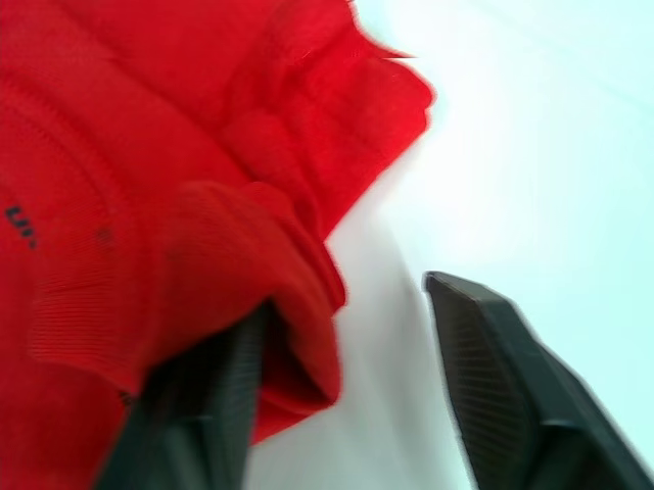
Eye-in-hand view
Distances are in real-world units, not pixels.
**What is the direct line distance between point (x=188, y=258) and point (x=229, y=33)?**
About 77 millimetres apart.

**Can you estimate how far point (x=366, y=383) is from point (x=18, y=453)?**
About 82 millimetres apart.

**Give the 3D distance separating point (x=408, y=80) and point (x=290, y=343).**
I get 76 millimetres.

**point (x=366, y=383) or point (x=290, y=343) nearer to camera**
Point (x=290, y=343) is closer.

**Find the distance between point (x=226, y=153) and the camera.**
About 107 millimetres from the camera.

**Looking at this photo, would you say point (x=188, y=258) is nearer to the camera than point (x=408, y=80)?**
yes

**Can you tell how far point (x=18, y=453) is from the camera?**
It's 91 millimetres away.

